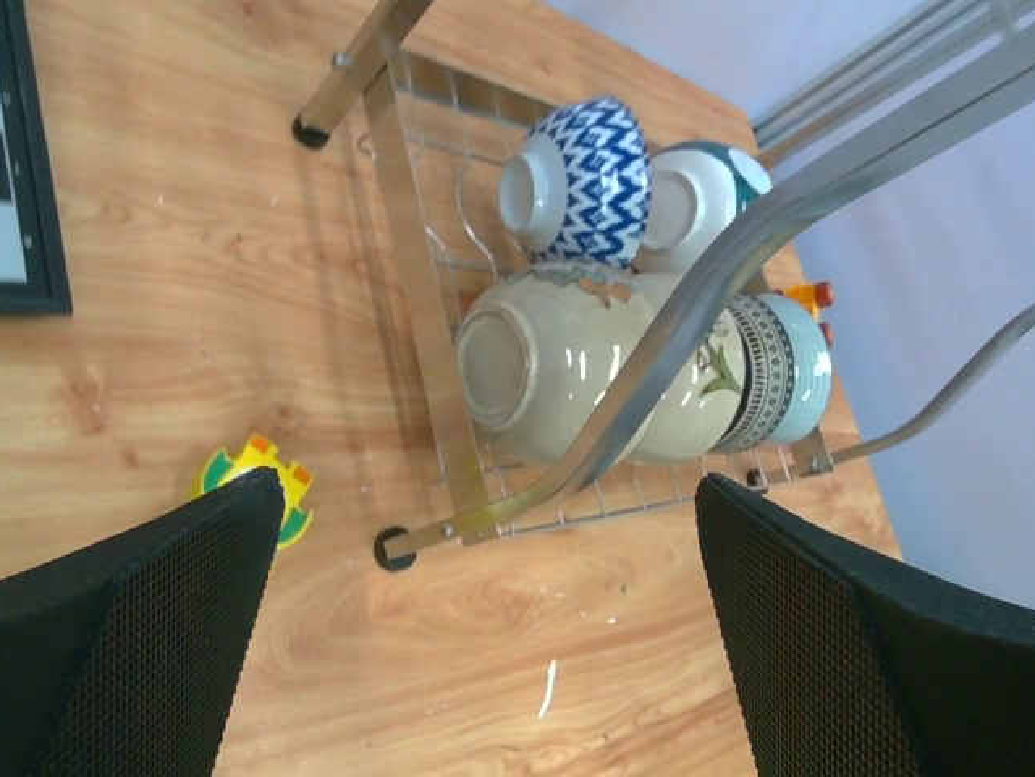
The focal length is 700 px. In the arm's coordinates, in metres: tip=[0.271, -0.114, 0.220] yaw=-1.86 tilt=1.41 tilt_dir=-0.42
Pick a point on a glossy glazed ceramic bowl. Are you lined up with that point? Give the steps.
Glossy glazed ceramic bowl: at (573, 178)
Where the gripper would land, going straight down: (193, 620)
Error right in the image ~ 0.125 m
Error up in the image ~ 0.240 m
Image right, in the arm's axes = (cos(yaw), sin(yaw)) = (cos(-1.86), sin(-1.86)) = (-0.285, -0.958)
Image up, in the arm's axes = (-sin(yaw), cos(yaw)) = (0.958, -0.285)
Move = error right * image right + error up * image up = 0.125 * (-0.285, -0.958) + 0.240 * (0.958, -0.285) = (0.194, -0.188) m
Goal = tip + move = (0.271, -0.114) + (0.194, -0.188) = (0.465, -0.302) m
Distance to move = sqrt(0.194**2 + (-0.188)**2) = 0.270 m
Lined up (within 0.02 m)? 0.270 >= 0.02, so no
